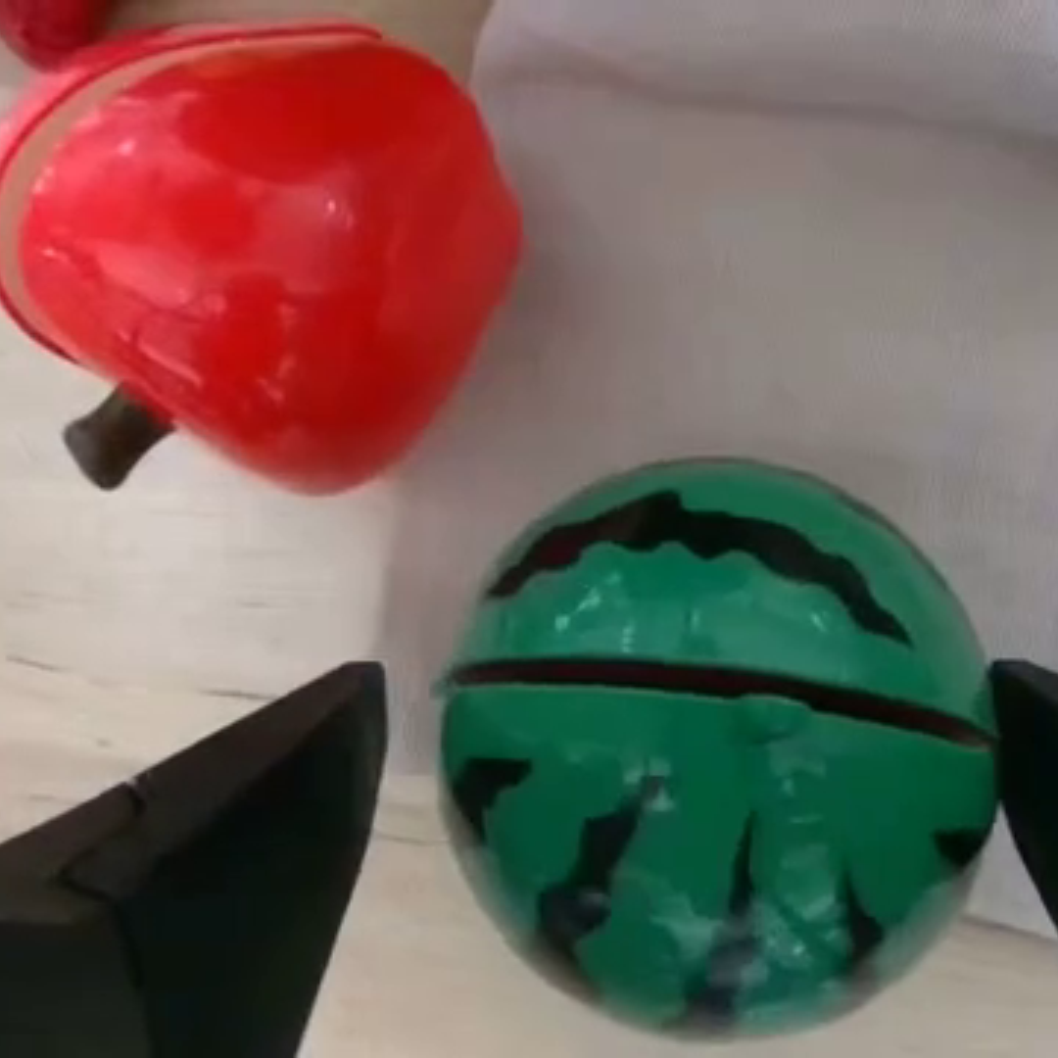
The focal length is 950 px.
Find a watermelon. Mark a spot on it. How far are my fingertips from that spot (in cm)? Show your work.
Where the fingertips would meet: at (707, 700), depth ≈ 10.9 cm
Watermelon: at (712, 733), depth ≈ 8.3 cm
Ahead = object depth - fingertip depth = 8.3 - 10.9 = -2.6 cm
Right of the fingertips ≈ -0.2 cm
Down from the fingertips ≈ -0.1 cm
Distance = √(ahead² + right² + down²) = √((-2.6)² + (-0.2)² + (-0.1)²) = 2.6 cm
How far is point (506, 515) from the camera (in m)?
0.149
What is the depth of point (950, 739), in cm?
8.7
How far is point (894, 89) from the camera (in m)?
0.125
